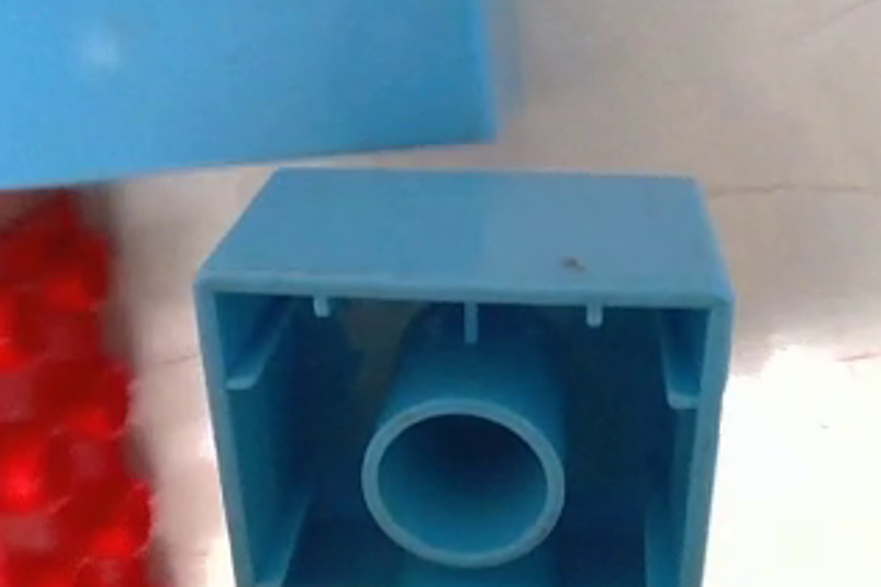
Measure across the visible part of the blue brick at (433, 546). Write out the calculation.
True size ~ 3.2 cm
Edges: (232, 546), (704, 546)
Size in the image = 704 - 232 = 472 px
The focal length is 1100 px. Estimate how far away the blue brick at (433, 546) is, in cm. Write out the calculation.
Depth = focal length * true size / size in the image = 1100 * 3.2 / 472 = 7.5 cm
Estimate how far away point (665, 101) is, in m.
0.12
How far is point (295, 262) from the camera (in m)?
0.07
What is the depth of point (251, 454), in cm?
7.5
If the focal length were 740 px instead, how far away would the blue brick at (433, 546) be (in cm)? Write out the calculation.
Depth = focal length * true size / size in the image = 740 * 3.2 / 472 = 5.0 cm
